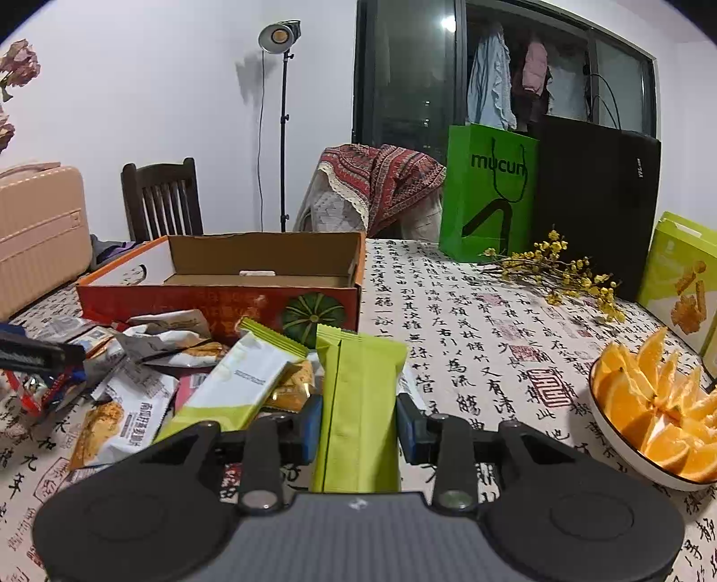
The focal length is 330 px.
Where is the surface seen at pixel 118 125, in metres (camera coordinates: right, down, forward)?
(-0.721, -0.593, 0.668)

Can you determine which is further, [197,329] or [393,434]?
[197,329]

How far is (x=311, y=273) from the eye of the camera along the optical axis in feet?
1.648

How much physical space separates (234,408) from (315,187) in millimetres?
1197

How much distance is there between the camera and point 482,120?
6.925 ft

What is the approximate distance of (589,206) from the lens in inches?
18.99

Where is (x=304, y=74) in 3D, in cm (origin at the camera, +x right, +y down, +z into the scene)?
(-31.0, -139.5, 147.4)

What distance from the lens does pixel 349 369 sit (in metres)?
0.144

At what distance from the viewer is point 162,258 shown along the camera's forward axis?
462 millimetres

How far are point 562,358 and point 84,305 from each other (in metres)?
0.541

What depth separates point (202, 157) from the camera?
1.219 meters

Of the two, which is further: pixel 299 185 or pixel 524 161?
pixel 299 185

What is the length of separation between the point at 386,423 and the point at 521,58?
3051 mm

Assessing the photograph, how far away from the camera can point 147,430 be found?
0.178m

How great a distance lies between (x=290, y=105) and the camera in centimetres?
152.3

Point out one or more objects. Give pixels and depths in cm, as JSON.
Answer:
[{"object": "plain green snack packet", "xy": [359, 403], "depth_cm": 13.0}]

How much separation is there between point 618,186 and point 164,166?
50.73 inches

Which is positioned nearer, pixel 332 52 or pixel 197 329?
pixel 197 329
